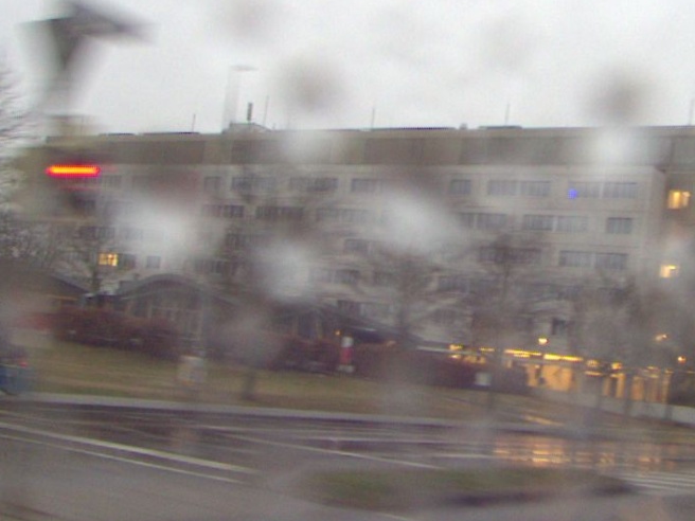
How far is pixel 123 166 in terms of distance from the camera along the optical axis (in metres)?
8.89

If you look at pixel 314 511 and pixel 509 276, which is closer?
pixel 314 511

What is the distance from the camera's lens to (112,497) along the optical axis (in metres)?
10.00

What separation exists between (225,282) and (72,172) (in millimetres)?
25190

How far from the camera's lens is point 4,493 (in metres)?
9.17

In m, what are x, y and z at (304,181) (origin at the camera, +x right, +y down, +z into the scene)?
(-1.34, -2.41, 34.74)

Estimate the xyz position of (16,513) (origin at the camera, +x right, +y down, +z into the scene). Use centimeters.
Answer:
(-264, 195, 843)

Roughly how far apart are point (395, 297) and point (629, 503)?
24941 mm

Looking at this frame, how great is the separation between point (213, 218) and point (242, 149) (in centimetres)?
265

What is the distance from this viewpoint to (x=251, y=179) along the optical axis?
3364 centimetres

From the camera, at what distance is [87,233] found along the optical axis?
8.81 m

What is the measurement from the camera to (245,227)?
115ft

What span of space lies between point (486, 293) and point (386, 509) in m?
35.7

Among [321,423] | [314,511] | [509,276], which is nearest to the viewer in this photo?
[314,511]

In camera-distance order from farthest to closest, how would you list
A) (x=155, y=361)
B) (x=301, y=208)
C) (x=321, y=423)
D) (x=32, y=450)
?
(x=155, y=361) > (x=301, y=208) > (x=321, y=423) > (x=32, y=450)

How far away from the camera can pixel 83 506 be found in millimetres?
9098

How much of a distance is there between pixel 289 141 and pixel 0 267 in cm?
2548

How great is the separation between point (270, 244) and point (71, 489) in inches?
959

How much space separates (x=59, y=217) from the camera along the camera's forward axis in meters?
8.65

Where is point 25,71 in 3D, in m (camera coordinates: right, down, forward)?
(-2.57, -1.44, 8.86)

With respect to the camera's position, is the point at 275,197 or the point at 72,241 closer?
the point at 72,241

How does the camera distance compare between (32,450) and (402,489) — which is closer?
(32,450)

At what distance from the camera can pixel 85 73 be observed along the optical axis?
29.6 ft
